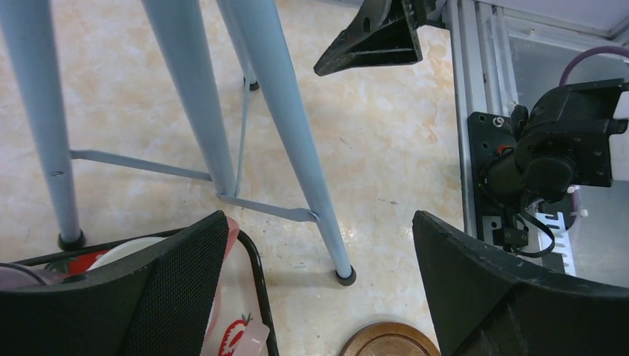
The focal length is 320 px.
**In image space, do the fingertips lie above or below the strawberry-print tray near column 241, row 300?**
In the picture, the fingertips are above the strawberry-print tray near column 241, row 300.

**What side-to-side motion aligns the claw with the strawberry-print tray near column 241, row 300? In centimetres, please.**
Should be 7.3 cm left.

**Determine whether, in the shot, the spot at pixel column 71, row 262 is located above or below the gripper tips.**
The spot at pixel column 71, row 262 appears below the gripper tips in the shot.

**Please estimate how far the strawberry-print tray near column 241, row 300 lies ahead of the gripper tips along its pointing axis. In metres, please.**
0.023 m.

